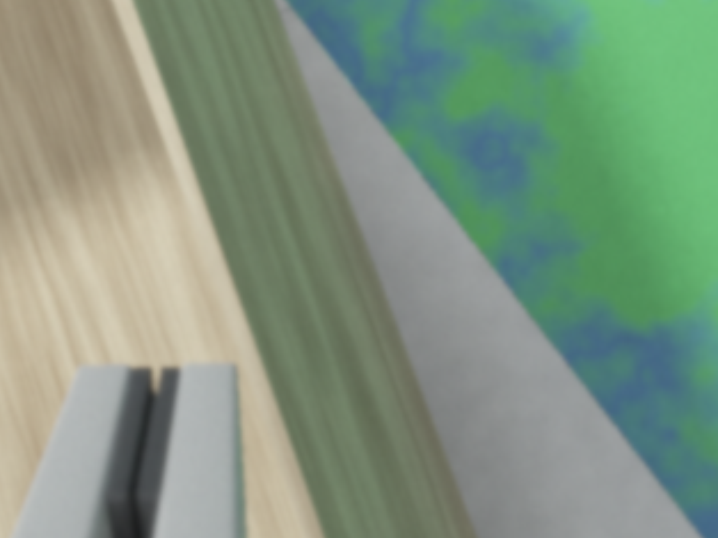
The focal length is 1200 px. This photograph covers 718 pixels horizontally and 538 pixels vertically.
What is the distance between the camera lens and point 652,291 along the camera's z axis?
9.25 inches

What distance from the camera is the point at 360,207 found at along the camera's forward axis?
0.249 m

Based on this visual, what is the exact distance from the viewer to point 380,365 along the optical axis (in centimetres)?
22.6

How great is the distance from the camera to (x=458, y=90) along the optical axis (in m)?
0.245

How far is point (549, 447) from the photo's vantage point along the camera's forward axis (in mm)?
239

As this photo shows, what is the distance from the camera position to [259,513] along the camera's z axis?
253mm
